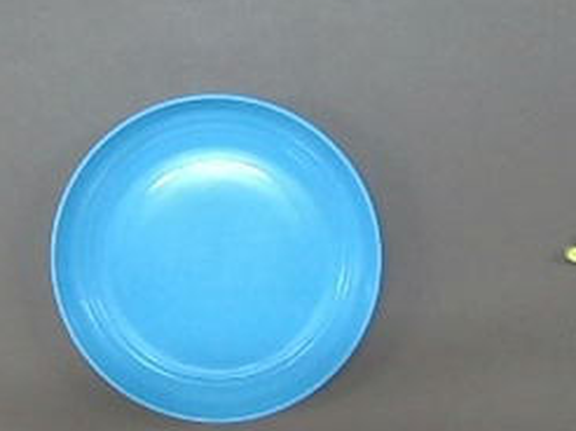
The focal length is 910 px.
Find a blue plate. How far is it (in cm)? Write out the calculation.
Location: (214, 242)
Edges: (52, 258), (380, 258)
Size in the image = 380 - 52 = 328 px
Real size ~ 19.6 cm
Depth = focal length * real size / size in the image = 910 * 19.6 / 328 = 54.4 cm
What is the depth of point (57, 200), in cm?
56.7
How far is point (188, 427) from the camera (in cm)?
57.8
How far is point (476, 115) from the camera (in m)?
0.554
